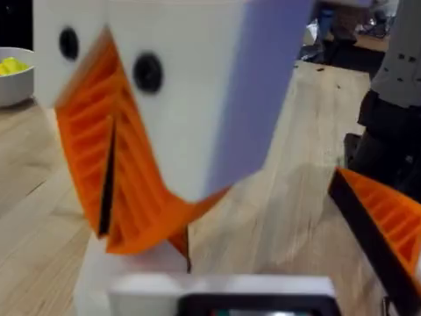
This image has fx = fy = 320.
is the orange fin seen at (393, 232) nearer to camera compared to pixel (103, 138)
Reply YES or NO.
NO
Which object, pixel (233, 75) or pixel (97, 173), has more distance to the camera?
Pixel (97, 173)
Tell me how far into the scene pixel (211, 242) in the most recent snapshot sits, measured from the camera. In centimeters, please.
~35.9 centimeters
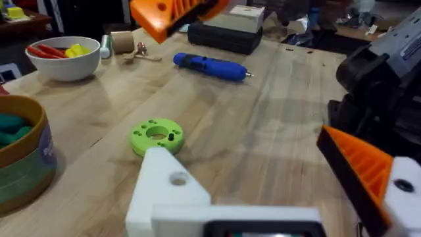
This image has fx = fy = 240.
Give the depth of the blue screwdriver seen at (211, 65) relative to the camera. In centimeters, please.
~61.9 centimeters
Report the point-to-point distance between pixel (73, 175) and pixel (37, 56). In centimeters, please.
~34.2 centimeters
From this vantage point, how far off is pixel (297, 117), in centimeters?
~51.2 centimeters
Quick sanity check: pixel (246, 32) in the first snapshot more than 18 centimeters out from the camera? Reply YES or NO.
NO
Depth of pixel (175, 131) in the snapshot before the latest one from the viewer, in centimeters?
~8.9 centimeters
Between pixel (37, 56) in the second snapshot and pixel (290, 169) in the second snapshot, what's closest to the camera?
Pixel (290, 169) in the second snapshot
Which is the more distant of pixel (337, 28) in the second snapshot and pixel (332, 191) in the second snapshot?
Pixel (337, 28) in the second snapshot
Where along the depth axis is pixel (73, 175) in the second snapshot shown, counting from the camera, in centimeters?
~34.9 centimeters
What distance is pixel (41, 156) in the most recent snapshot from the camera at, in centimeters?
~29.1 centimeters
